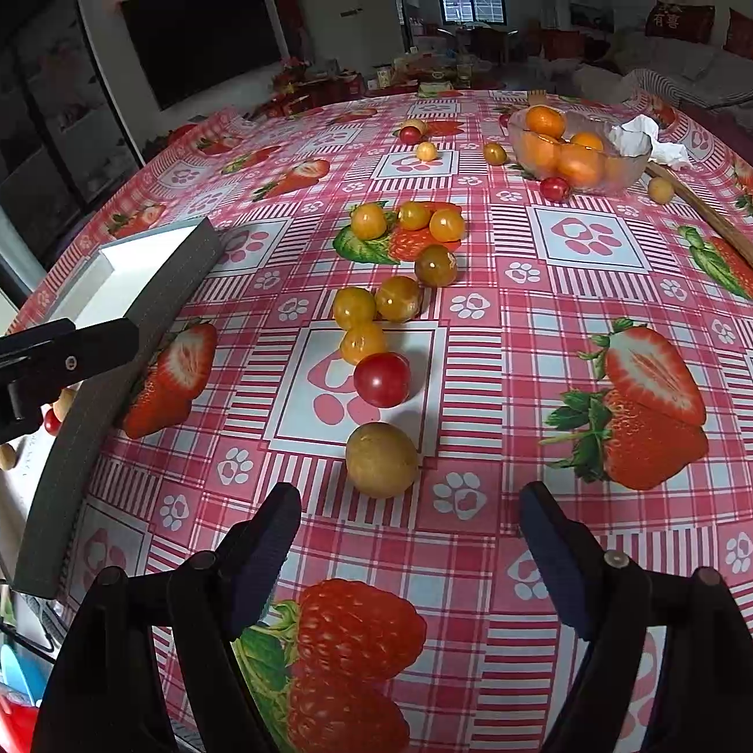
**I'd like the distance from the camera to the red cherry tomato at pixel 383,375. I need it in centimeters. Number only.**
13.6

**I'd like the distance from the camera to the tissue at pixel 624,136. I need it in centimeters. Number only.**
21.4

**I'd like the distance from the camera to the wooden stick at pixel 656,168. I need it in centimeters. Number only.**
23.8

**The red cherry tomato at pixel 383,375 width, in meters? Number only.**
0.022

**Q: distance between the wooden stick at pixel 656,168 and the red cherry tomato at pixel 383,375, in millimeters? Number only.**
357

